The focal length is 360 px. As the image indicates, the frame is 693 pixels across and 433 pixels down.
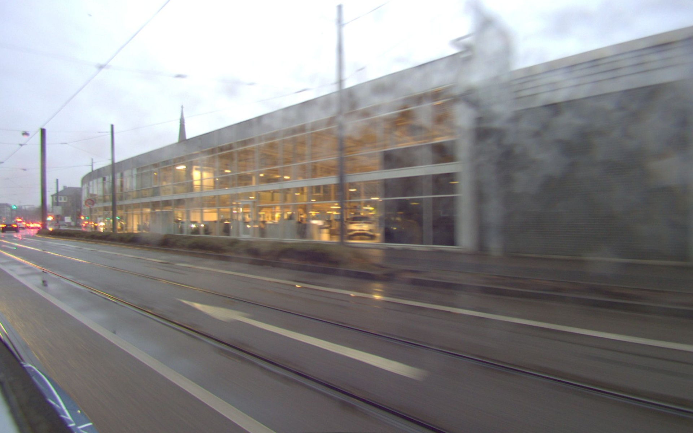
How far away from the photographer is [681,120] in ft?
29.8

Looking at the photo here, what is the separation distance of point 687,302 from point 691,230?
183 inches

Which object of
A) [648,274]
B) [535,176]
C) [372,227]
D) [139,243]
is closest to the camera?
[648,274]

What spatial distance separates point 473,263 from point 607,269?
3.77 meters

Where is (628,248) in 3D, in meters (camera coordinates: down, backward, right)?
(0.87, -9.79, 7.83)

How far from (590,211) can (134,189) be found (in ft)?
116

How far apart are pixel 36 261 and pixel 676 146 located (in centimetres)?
2142

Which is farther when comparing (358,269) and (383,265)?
(383,265)

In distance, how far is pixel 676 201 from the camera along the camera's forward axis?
9147mm

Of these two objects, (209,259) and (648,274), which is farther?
(209,259)

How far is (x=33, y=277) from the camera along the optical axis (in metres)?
9.65

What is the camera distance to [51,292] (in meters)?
7.41

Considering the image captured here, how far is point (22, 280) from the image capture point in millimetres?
9054

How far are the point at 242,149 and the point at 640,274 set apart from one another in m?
21.0

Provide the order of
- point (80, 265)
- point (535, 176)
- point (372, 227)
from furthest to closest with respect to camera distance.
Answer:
point (372, 227)
point (80, 265)
point (535, 176)

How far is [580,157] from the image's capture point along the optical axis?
1049 cm

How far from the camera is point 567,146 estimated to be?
1073 centimetres

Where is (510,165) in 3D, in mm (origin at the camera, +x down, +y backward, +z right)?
(-1584, -11777, 5546)

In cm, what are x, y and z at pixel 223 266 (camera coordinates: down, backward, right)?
(163, -1167, -380)

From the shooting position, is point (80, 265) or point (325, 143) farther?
point (325, 143)

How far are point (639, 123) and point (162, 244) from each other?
19343mm

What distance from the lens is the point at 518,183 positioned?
1162cm

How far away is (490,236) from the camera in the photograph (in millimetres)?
12177
